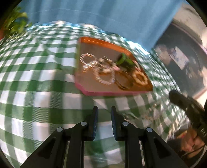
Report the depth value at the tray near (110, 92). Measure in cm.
16.0cm.
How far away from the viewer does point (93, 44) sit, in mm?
287mm.
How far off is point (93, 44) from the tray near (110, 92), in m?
0.229m.
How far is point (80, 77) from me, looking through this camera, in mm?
172mm.
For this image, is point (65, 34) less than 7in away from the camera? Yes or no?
No.
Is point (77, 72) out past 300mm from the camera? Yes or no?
No.
